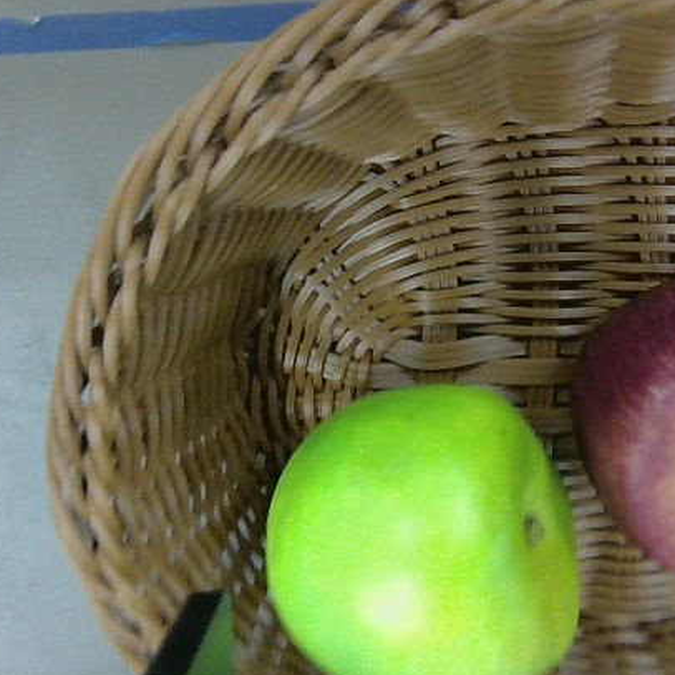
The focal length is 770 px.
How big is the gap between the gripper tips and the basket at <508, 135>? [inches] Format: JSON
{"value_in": 5}

